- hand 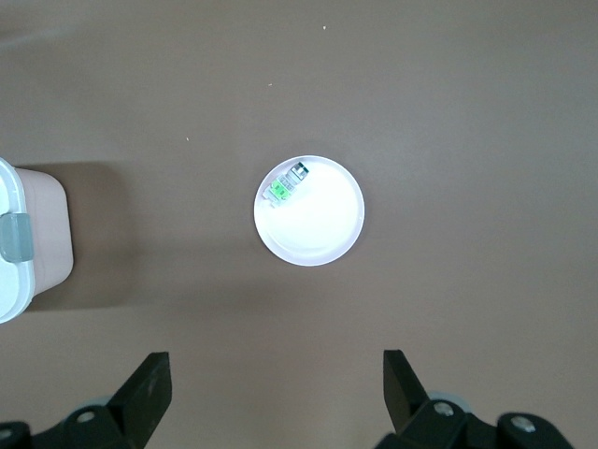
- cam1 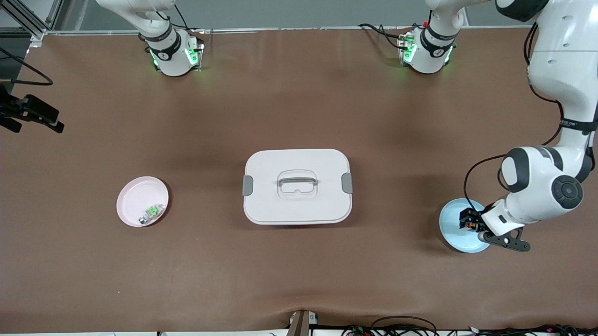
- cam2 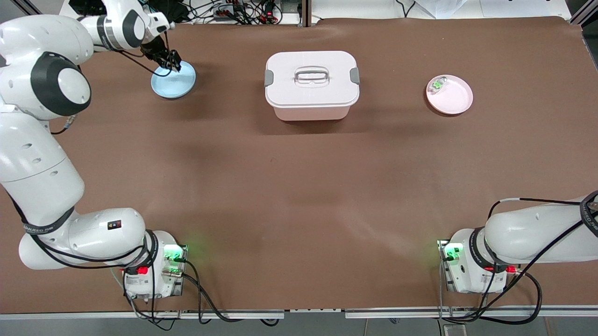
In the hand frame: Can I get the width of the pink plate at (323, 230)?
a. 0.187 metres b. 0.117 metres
a

